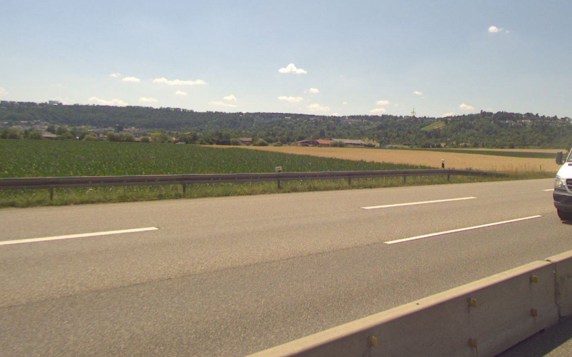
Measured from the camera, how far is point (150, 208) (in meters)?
12.4

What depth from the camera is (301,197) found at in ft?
50.8

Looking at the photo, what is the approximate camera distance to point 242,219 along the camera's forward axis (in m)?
10.4

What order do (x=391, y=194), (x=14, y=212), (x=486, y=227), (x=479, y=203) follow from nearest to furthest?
(x=486, y=227) < (x=14, y=212) < (x=479, y=203) < (x=391, y=194)

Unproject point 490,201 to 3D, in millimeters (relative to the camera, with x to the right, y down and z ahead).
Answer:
(6725, 750, 14121)

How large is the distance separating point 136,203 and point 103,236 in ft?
17.2

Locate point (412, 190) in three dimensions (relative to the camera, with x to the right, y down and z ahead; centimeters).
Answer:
(546, 49, 1864)

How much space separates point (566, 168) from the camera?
10289mm

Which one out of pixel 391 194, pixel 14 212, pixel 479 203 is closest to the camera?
pixel 14 212

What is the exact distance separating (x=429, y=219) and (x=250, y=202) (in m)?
5.74

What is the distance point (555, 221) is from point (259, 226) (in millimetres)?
6823

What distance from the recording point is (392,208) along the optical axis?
40.7 feet

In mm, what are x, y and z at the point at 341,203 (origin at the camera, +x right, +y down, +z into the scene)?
(1726, 727, 13634)

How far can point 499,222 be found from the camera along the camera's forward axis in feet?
32.2

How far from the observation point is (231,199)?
1486 cm

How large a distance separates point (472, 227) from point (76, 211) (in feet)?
31.0

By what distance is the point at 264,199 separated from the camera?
14.7 metres

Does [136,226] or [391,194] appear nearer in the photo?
[136,226]

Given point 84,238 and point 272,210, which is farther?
point 272,210

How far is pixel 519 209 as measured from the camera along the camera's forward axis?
1226 centimetres

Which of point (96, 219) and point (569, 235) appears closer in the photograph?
point (569, 235)

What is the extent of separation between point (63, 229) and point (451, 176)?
69.7ft

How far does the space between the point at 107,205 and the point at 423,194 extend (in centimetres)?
1078
